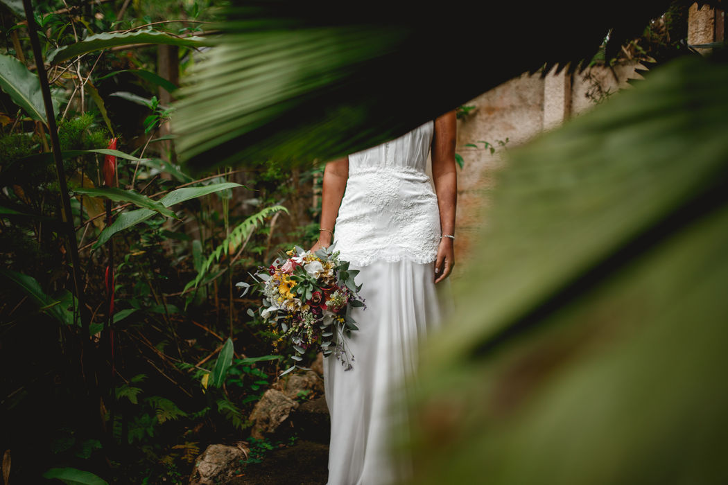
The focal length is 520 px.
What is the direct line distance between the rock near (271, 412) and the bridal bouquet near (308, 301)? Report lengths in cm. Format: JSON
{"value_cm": 78.5}
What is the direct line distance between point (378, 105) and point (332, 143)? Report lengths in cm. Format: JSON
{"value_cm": 8.3}
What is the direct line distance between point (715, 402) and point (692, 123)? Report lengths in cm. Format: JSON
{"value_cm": 24.8}
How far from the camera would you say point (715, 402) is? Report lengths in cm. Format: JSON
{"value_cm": 42.7}
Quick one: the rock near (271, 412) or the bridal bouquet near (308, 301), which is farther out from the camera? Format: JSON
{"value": "rock"}
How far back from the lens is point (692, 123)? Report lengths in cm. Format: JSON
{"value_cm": 47.6}
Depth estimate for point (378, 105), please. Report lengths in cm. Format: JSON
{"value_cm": 70.2}
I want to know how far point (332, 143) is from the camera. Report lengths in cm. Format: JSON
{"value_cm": 72.1}
